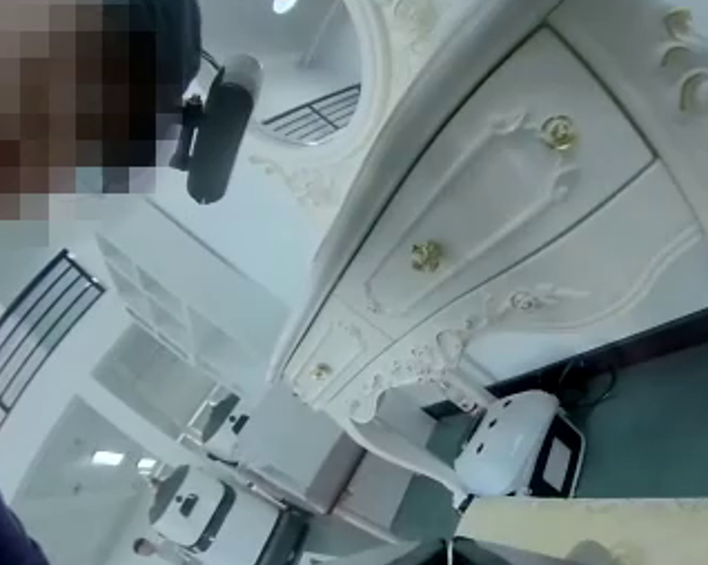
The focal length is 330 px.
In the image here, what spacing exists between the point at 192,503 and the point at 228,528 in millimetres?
295

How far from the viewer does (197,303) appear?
4.871 feet

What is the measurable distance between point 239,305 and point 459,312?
4.333ft

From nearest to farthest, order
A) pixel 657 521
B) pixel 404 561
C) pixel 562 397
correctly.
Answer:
pixel 404 561
pixel 657 521
pixel 562 397

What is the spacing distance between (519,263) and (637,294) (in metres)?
0.11

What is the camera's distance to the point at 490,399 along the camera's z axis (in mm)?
1042

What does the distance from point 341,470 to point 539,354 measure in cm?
72.9

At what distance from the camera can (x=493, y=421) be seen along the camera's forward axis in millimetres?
711

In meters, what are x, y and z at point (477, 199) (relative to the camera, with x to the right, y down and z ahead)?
(0.095, -0.070, 0.262)

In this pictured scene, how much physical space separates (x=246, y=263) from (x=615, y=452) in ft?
4.97

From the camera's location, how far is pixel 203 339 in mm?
1930

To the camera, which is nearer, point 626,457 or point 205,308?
point 626,457

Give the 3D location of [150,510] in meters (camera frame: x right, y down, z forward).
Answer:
(-1.524, 1.436, 1.945)

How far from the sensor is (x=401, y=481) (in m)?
1.31

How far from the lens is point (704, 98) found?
0.439 ft

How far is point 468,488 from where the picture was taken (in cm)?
70.6

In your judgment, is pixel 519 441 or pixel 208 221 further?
pixel 208 221

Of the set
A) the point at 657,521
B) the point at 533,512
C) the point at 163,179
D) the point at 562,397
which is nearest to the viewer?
the point at 657,521

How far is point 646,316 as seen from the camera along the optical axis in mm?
602

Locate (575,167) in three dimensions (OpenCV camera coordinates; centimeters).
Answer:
(14.7, -8.9, 20.6)

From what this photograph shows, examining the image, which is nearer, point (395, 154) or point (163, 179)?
point (395, 154)

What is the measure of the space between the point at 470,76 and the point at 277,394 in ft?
4.38

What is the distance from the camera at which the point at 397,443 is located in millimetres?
874
